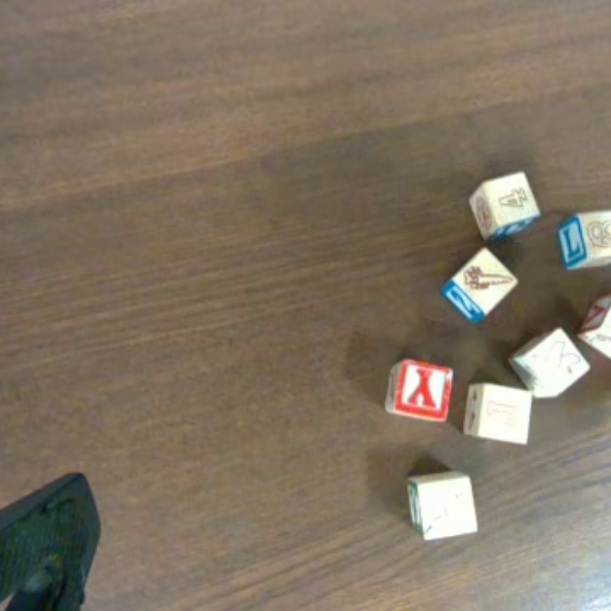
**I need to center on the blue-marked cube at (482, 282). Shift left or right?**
My answer: right.

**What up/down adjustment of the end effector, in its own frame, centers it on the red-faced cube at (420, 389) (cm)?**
The TCP, moving up or down in the tool frame to center on the red-faced cube at (420, 389), needs to go 10.8 cm down.

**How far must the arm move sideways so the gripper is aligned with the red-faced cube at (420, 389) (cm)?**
Something like 2.8 cm to the right.

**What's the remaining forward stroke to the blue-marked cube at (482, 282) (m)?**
The blue-marked cube at (482, 282) is 0.235 m ahead.

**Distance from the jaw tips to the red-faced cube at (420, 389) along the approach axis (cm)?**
Looks like 19.1 cm.

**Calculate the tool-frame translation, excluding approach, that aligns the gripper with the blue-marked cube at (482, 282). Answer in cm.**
You'd move 6.8 cm to the right and 6.1 cm down.

